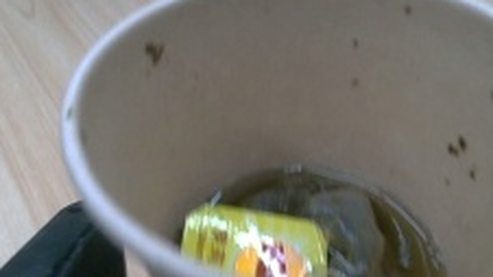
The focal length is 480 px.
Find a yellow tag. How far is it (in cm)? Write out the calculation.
Position in the image: (265, 247)
Opposite edges: (184, 239), (326, 263)
Span in the image = √((326 − 184)² + (263 − 239)²) = 144 px
Actual span ≈ 3.0 cm
Distance = focal length × actual span / span in the image = 480 × 3.0 / 144 = 10.0 cm
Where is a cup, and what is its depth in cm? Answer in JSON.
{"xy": [352, 70], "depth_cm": 9.7}
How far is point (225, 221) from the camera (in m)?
0.10
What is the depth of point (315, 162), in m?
0.11
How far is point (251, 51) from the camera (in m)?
0.09
